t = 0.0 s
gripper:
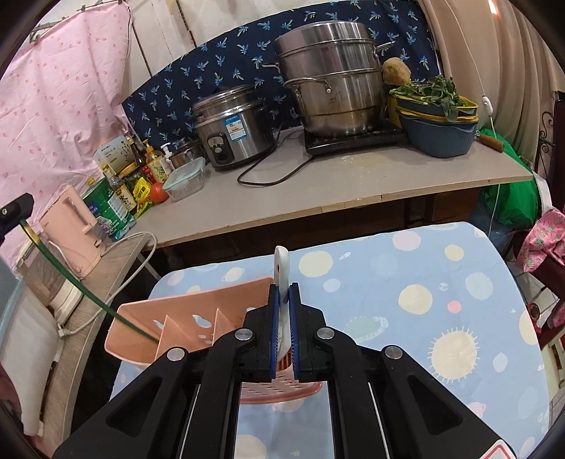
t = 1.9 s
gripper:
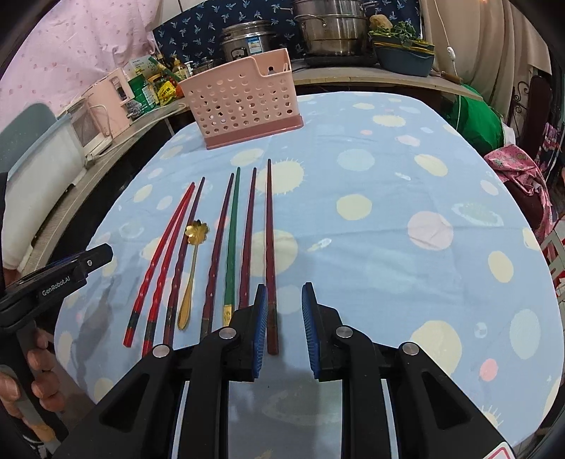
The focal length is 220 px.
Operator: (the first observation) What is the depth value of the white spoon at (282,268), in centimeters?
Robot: 11.4cm
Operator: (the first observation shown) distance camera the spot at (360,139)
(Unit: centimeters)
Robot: 49.8cm
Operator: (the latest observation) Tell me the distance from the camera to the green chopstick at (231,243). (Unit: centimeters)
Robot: 20.7cm
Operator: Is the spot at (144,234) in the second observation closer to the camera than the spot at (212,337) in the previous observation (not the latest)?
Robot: no
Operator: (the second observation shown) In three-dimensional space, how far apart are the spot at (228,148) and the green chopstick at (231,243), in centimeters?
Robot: 22.0cm
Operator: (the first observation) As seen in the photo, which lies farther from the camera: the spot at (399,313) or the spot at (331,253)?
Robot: the spot at (331,253)
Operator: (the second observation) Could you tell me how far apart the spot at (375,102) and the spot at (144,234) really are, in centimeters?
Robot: 50.5cm
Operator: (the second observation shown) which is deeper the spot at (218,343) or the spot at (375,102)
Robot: the spot at (375,102)
